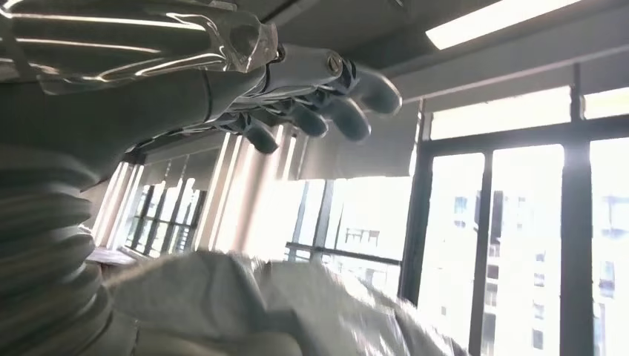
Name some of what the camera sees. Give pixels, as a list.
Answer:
- bag (297,311)

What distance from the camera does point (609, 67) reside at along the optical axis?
81.04 inches

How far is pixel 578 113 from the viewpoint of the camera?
7.022 feet

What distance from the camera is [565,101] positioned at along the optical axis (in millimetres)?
2225

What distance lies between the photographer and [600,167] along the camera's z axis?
2.006m

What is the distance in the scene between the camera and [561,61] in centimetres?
222.4

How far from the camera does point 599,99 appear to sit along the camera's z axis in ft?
6.852

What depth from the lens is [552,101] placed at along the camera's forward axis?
7.476 ft
